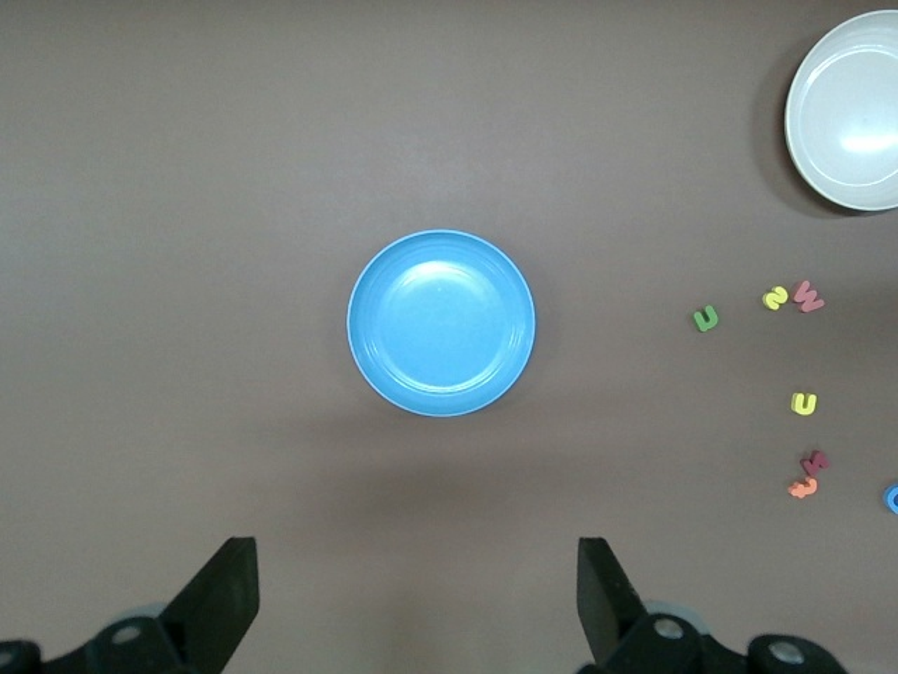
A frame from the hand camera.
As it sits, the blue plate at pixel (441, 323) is 2 cm tall.
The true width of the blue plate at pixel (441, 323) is 20 cm.
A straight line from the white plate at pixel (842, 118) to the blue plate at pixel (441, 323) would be 48 cm long.
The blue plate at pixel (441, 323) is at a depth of 59 cm.
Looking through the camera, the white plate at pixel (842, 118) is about 58 cm away.
